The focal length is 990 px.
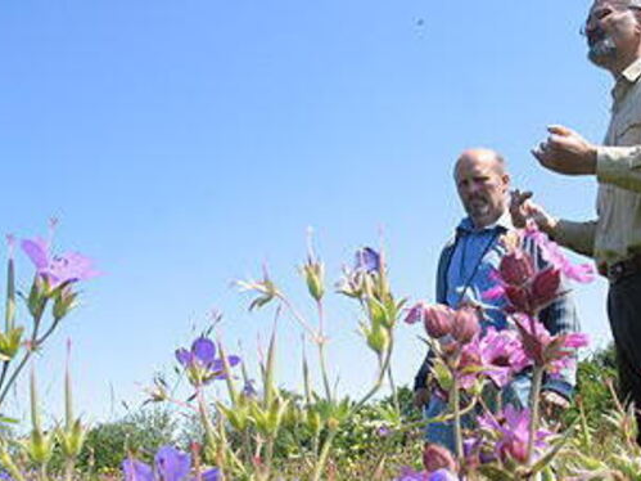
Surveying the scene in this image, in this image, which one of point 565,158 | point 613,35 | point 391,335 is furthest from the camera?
point 613,35

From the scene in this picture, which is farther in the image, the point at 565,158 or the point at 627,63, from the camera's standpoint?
the point at 627,63

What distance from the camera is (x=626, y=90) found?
2.68m

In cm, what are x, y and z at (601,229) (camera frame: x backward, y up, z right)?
(-260, 3, 75)

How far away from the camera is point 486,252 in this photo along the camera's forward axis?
275 centimetres

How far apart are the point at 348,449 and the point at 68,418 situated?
278 inches

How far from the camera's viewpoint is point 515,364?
926 millimetres

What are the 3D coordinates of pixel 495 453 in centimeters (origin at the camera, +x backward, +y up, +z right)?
(-64, -14, 11)

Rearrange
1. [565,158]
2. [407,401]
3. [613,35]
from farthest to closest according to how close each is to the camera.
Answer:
1. [407,401]
2. [613,35]
3. [565,158]

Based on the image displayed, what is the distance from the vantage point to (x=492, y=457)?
0.73 m

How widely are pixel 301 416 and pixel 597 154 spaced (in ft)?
5.24

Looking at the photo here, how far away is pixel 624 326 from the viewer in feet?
8.21

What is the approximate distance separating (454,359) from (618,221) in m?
1.87

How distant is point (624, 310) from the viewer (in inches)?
97.8

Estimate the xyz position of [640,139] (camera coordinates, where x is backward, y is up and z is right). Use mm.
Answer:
(-2521, 261, 828)

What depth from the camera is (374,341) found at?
792 millimetres

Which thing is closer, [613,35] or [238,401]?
[238,401]

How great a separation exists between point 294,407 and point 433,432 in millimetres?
1880

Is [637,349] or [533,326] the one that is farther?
[637,349]

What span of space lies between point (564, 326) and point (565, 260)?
1751mm

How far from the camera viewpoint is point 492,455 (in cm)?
73

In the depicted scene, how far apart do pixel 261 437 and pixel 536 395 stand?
22 centimetres

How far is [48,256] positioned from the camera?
2.54ft
